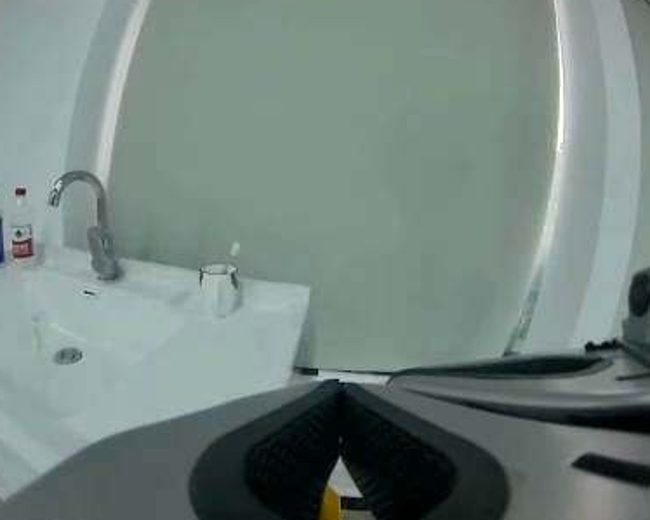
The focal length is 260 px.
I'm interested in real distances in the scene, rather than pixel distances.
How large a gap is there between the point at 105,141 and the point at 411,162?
0.996 meters

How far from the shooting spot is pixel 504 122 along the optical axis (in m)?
0.684

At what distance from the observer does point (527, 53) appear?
0.631 metres

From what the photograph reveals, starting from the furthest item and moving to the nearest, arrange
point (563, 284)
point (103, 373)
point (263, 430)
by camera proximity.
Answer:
1. point (563, 284)
2. point (103, 373)
3. point (263, 430)

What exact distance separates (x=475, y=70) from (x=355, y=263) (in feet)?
2.437

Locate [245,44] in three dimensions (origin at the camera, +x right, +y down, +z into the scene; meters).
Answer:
(-0.251, -0.663, 0.657)

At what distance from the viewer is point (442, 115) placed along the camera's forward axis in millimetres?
688

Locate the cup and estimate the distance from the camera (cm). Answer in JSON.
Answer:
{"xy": [219, 289], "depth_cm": 47.7}

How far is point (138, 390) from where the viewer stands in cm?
27.3

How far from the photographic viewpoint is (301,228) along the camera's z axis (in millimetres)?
753

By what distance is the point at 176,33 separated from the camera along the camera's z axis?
0.646 meters

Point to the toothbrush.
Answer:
[233,254]

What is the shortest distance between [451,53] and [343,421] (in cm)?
99.1

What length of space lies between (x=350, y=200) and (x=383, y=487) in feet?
2.340

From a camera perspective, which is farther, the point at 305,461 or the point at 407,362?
the point at 407,362

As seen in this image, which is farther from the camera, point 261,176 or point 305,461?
point 261,176

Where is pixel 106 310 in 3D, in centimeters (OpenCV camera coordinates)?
(-49.6, 11.6, 49.9)

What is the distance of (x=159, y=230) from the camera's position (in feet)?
2.482

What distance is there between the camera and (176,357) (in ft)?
1.179
